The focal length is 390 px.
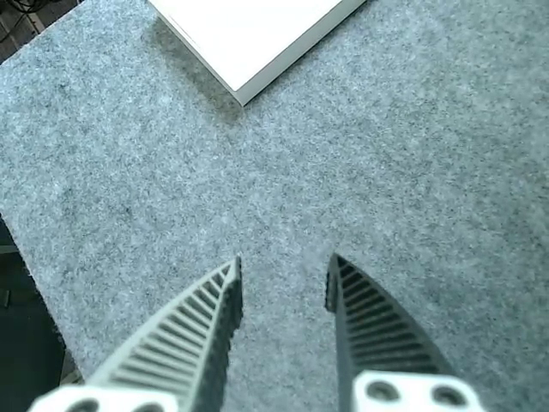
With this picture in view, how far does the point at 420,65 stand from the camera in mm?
242

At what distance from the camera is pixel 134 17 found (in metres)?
0.284

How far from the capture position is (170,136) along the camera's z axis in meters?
0.261

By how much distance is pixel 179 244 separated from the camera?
0.245 metres

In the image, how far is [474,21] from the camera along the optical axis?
24.2cm

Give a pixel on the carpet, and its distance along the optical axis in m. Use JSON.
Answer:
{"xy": [386, 129], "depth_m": 0.238}

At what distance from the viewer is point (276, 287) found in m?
0.231

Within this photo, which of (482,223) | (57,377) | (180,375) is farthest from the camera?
(57,377)

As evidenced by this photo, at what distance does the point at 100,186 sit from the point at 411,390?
0.786 ft

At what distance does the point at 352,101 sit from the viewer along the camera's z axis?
0.245 metres

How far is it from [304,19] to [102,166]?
16.3 cm

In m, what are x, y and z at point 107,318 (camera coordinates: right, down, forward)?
(-0.103, 0.070, 0.242)

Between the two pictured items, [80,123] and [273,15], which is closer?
[273,15]

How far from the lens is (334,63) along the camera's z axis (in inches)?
9.90

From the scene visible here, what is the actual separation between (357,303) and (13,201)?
26.1 cm

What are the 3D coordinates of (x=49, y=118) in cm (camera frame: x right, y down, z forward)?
(-16.0, -6.3, 27.8)

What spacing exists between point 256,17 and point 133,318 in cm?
20.3

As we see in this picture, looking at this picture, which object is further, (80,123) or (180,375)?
(80,123)
